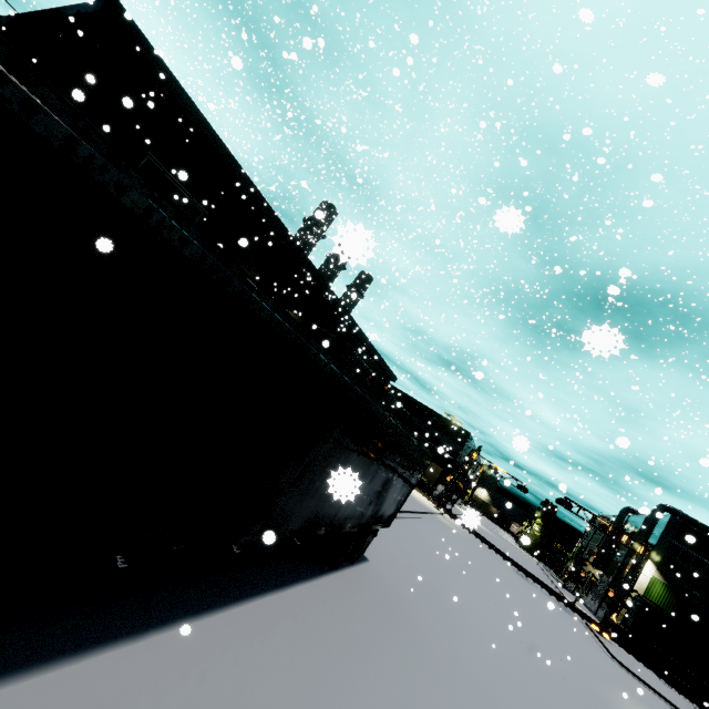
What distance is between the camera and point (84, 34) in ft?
50.6

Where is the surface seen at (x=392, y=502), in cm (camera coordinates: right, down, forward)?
(115, 445, 1066)

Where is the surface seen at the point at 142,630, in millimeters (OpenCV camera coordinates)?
(-2564, 3341, 4285)

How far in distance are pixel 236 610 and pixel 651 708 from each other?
26761mm

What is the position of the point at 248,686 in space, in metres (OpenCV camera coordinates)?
(-1.35, 4.23, 4.52)

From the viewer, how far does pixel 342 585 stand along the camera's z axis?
8.77m

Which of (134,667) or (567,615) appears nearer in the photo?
(134,667)

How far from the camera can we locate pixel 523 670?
37.8 feet

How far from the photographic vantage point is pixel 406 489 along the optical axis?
11172 millimetres

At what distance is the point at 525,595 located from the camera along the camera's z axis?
86.2 feet

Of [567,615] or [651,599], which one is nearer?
[567,615]

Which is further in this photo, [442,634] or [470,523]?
[442,634]

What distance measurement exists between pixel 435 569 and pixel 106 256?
59.2ft

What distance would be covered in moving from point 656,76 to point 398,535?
59.3ft

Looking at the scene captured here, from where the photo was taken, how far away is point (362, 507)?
341 inches

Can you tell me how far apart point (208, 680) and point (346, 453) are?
3.43 meters

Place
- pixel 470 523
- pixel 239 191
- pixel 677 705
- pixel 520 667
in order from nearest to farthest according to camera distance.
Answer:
pixel 470 523, pixel 520 667, pixel 239 191, pixel 677 705

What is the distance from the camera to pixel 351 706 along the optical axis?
535cm

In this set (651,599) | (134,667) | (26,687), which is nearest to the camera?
(26,687)

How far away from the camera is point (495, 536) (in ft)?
228

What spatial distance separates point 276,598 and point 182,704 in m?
2.88

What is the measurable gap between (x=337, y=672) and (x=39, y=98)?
25.4 feet

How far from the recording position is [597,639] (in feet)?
95.3
